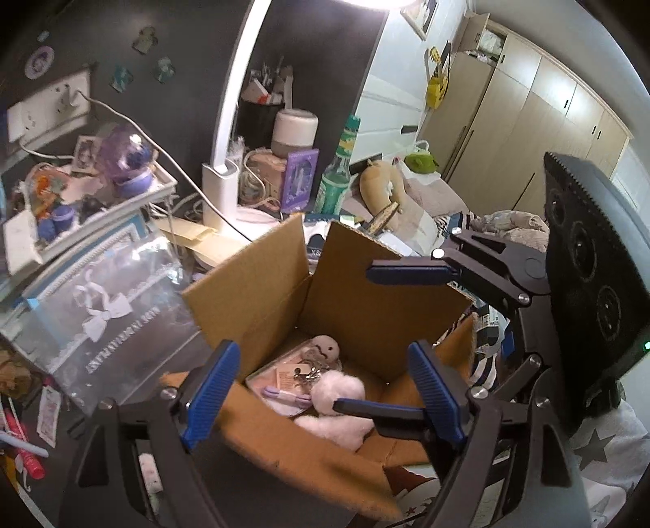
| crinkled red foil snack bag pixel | Crinkled red foil snack bag not visible. |
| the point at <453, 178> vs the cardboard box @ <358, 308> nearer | The cardboard box @ <358, 308>. |
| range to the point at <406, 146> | 144 centimetres. |
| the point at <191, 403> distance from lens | 7 centimetres. |
